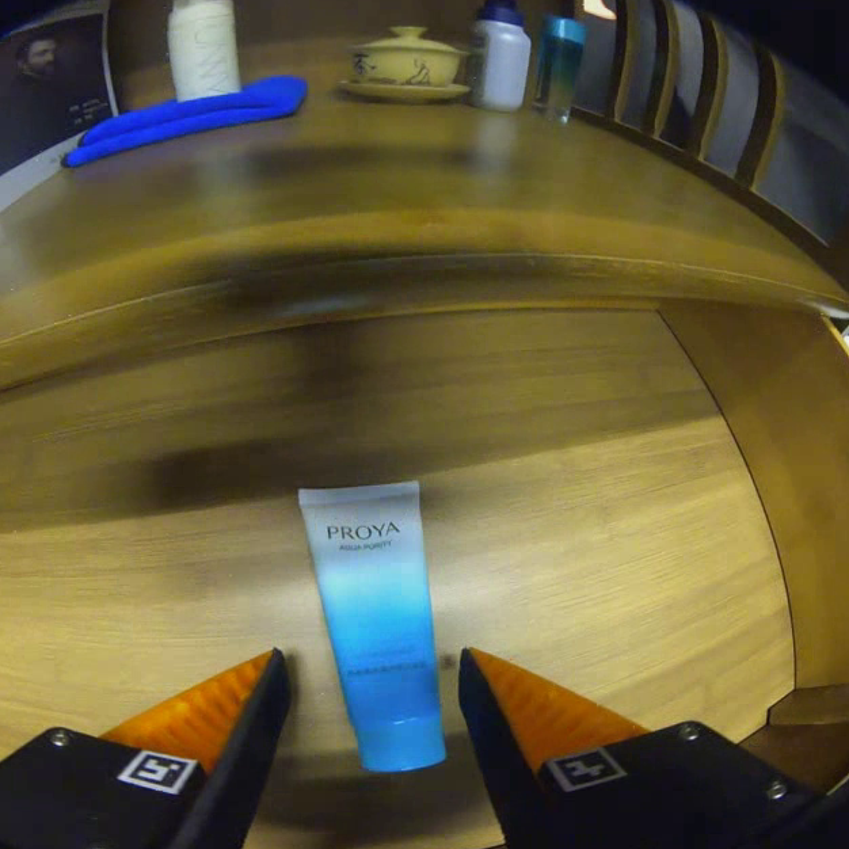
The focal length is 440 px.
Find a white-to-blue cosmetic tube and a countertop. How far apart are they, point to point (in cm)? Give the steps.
White-to-blue cosmetic tube: at (376, 617), depth ≈ 14.8 cm
Countertop: at (360, 224), depth ≈ 9.6 cm
Gap in the image plane ≈ 13.1 cm
Depth gap = 14.8 - 9.6 = 5.2 cm
Distance = √(gap in the image plane² + depth gap²) = √(13.1² + 5.2²) = 14.1 cm
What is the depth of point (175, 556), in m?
0.174
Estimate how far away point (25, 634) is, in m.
0.150
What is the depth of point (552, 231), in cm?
9.8
